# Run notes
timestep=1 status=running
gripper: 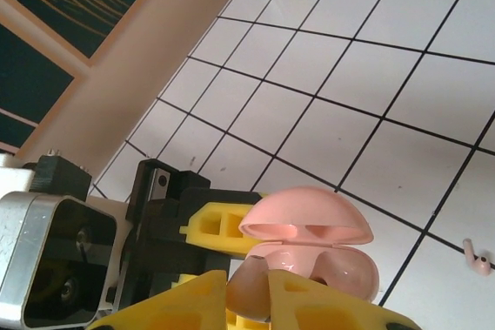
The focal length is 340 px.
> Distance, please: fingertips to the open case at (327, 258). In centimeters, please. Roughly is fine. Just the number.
4
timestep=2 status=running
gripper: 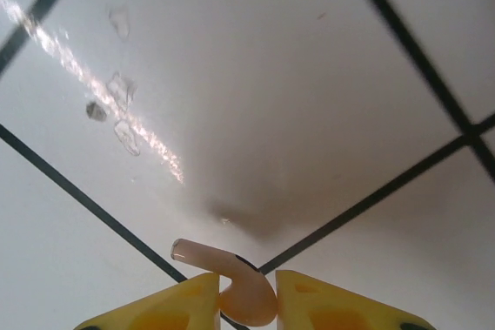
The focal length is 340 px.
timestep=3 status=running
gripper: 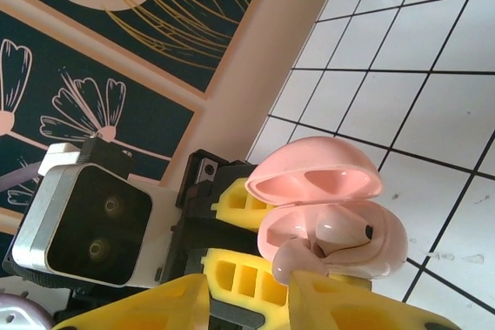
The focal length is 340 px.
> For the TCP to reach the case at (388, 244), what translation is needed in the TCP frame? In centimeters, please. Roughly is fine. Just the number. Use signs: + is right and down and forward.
[4, -1, 1]
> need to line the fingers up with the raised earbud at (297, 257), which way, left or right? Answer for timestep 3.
right
